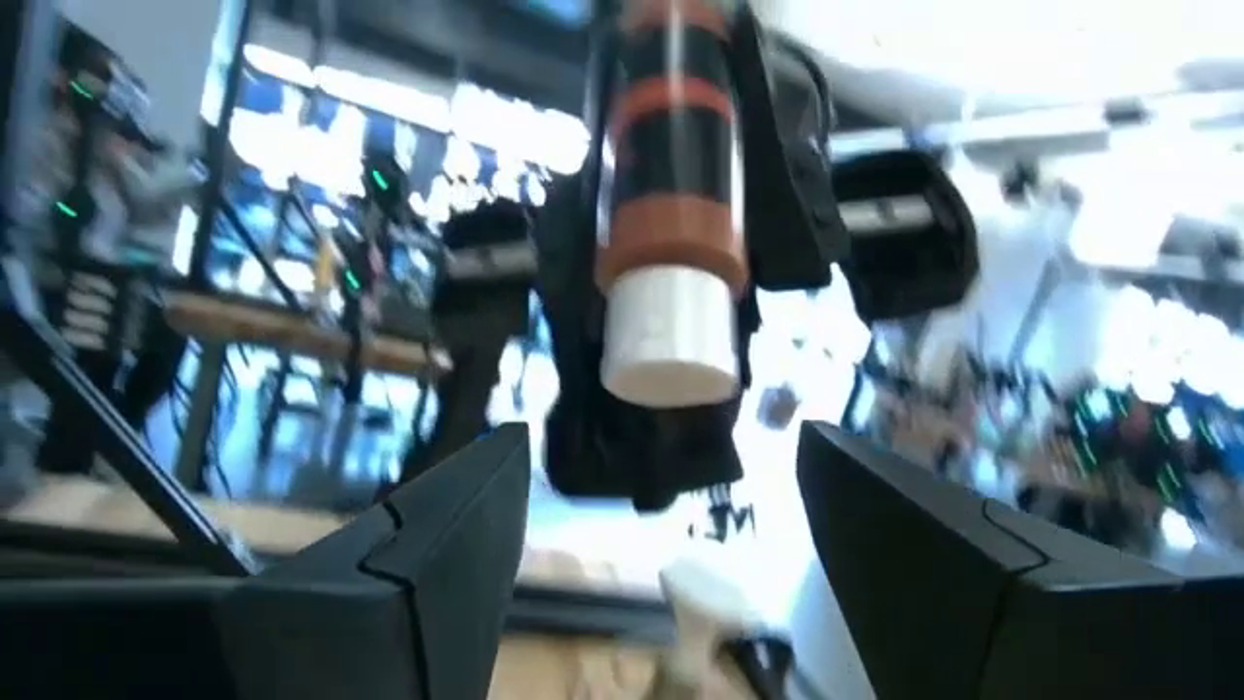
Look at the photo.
The estimated width of the white cap near <667, 362> is 2.6 cm.
The scene depth at the white cap near <667, 362> is 12.0 cm.
